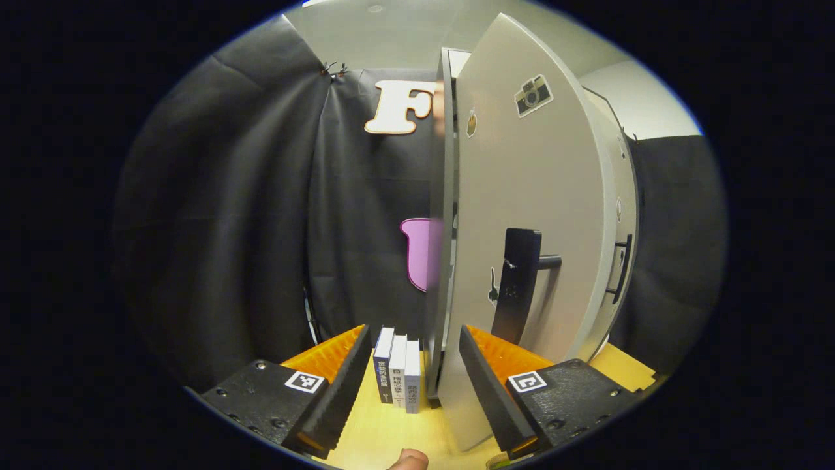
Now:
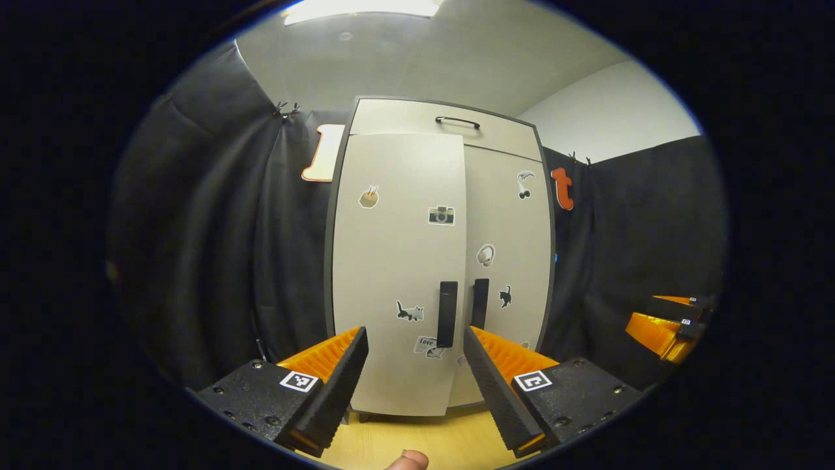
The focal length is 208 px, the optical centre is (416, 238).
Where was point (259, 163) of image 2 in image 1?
[311, 118]
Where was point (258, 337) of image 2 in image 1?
[309, 312]
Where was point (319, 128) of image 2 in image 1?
[378, 83]
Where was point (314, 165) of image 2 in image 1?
[378, 118]
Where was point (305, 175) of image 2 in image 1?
[369, 127]
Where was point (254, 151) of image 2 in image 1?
[305, 104]
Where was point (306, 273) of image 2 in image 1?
[371, 236]
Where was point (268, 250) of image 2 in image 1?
[325, 212]
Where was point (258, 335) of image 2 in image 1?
[309, 310]
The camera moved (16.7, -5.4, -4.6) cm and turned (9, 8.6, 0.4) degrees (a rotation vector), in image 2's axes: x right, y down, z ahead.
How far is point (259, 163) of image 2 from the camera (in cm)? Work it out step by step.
In image 1: (311, 118)
Lens distortion: too large to triangulate
Depth by eye ~ 60.8 cm
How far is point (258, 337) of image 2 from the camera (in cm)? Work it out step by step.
In image 1: (309, 312)
Lens distortion: too large to triangulate
Depth by eye ~ 55.7 cm
